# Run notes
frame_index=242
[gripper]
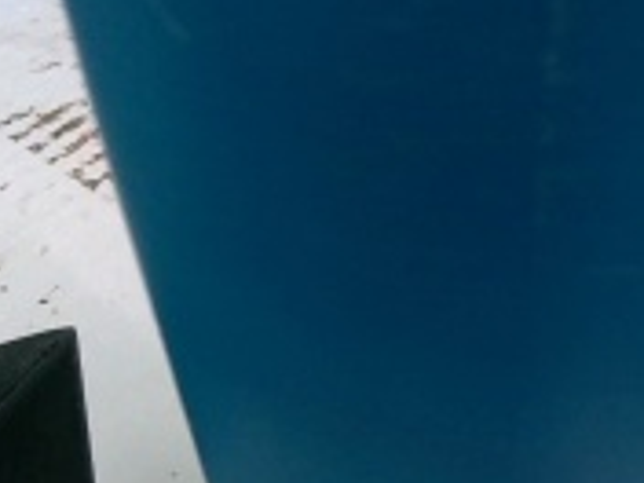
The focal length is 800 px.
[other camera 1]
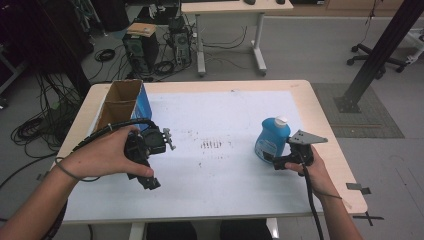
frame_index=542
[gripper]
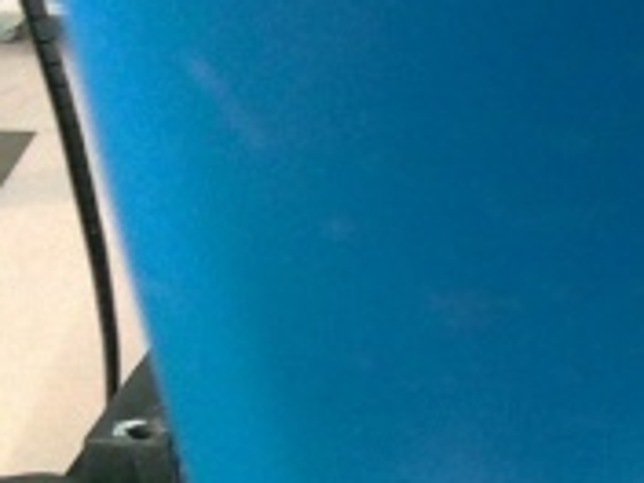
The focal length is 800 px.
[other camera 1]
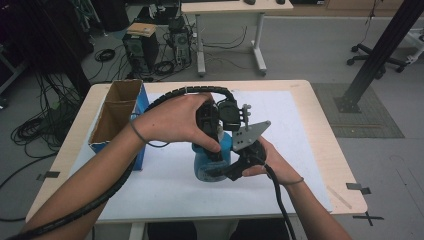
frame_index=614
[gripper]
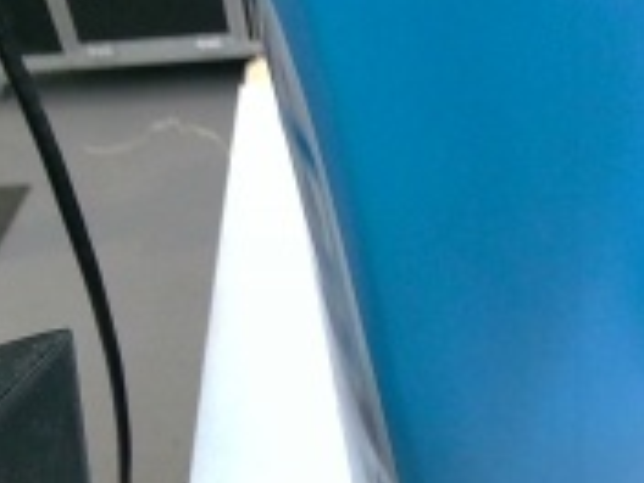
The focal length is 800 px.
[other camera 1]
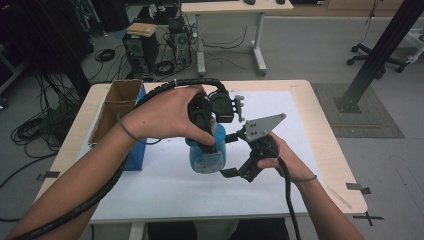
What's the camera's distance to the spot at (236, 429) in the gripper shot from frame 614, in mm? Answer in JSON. {"answer_mm": 321}
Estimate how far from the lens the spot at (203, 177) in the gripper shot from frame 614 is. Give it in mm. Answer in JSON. {"answer_mm": 1681}
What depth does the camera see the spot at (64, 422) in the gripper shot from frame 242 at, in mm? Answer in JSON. {"answer_mm": 86}
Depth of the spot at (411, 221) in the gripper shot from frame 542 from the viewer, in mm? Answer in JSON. {"answer_mm": 41}
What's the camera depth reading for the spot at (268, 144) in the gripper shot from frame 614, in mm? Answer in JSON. {"answer_mm": 497}
